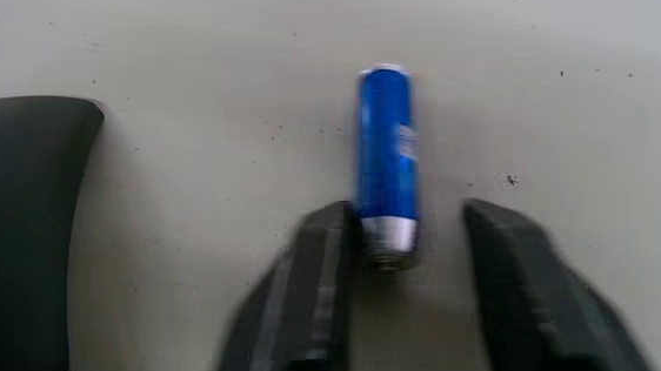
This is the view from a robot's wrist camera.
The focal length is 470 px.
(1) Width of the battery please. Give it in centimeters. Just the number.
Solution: 1.3
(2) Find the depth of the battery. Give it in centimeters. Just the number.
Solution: 10.0
